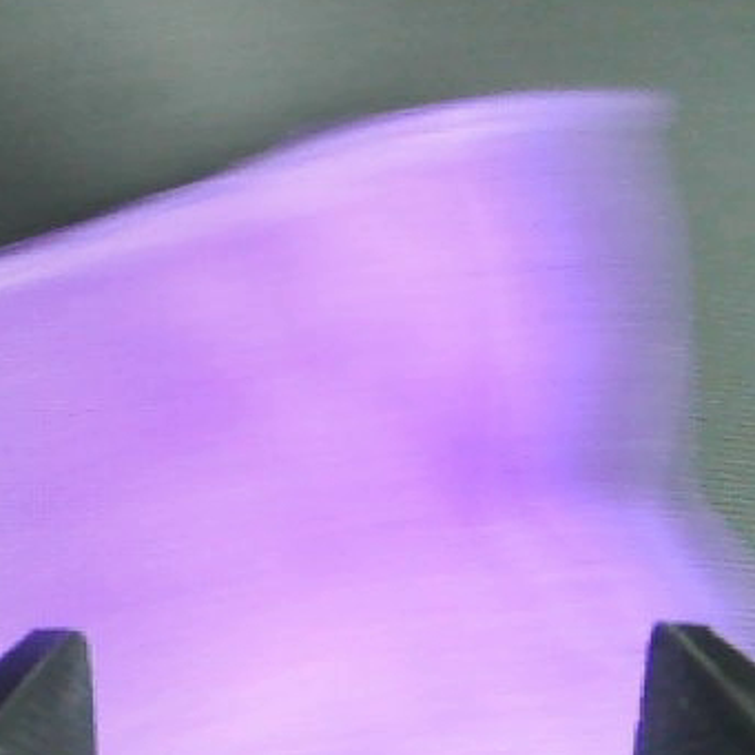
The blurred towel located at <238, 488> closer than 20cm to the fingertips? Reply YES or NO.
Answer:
YES.
